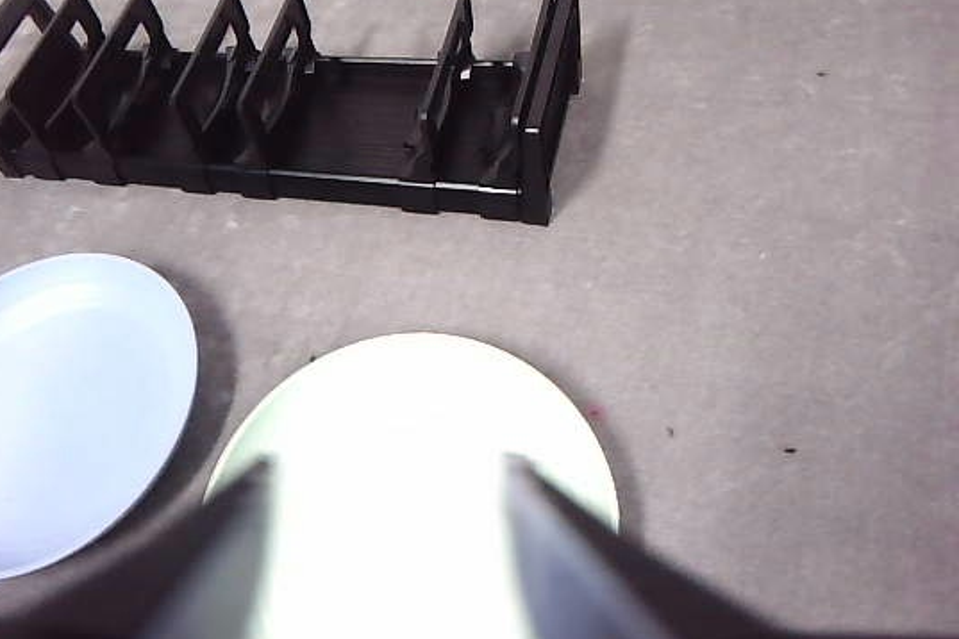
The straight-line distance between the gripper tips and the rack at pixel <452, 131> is 41 cm.
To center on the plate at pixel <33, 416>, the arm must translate left.
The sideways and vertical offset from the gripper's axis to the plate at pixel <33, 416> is 22 cm left and 16 cm down.
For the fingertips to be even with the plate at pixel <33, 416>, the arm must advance 31 cm.
